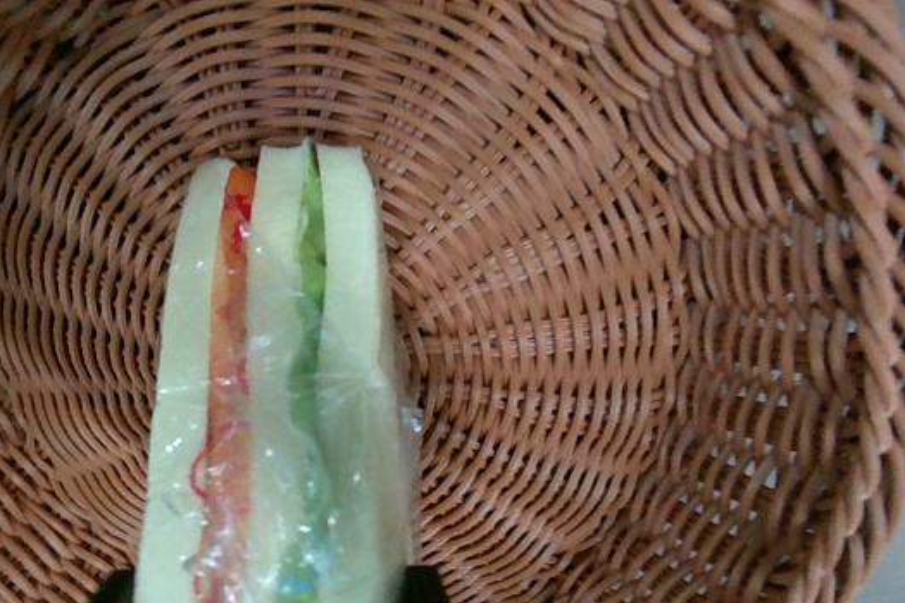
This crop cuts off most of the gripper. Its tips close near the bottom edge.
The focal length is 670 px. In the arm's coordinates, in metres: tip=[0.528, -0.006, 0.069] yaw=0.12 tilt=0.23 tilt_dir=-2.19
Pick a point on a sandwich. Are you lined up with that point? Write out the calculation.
Sandwich: pixel (273, 514)
Spot straight below the gripper: (310, 581)
Error right in the image ~ -0.002 m
Error up in the image ~ 0.031 m
Image right, in the arm's axes = (cos(yaw), sin(yaw)) = (cos(0.12), sin(0.12)) = (0.993, 0.120)
Image up, in the arm's axes = (-sin(yaw), cos(yaw)) = (-0.120, 0.993)
Move = error right * image right + error up * image up = -0.002 * (0.993, 0.120) + 0.031 * (-0.120, 0.993) = (-0.006, 0.031) m
Target = tip + move = (0.528, -0.006) + (-0.006, 0.031) = (0.522, 0.025) m
Distance to move = sqrt((-0.006)**2 + 0.031**2) = 0.032 m
Lined up (within 0.02 m)? 0.032 >= 0.02, so no
